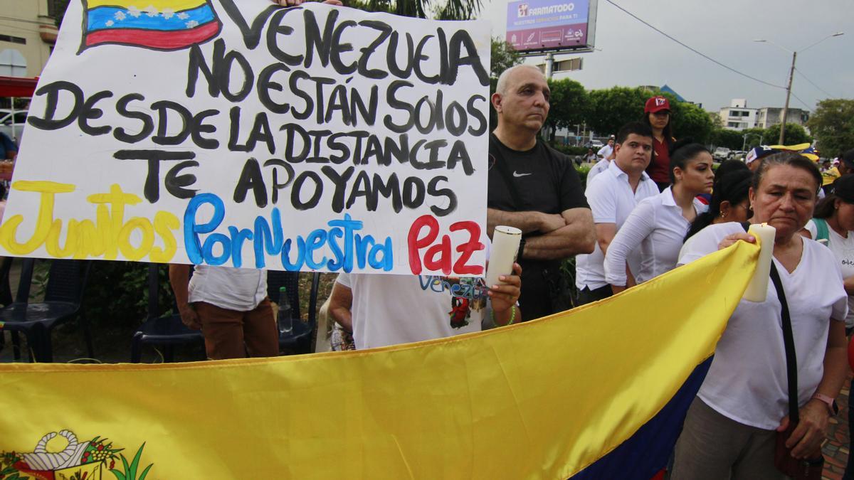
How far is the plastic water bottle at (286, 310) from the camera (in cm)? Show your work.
Endpoints: (284, 286), (285, 333)
True span ≈ 35.7 cm
Span in pixels = √((285 − 284)² + (333 − 286)²) = 47 px
Focal length ≈ 510 px
Distance from the camera = focal length × true span ÷ span in pixels = 510 × 35.7 ÷ 47 = 387.4 cm
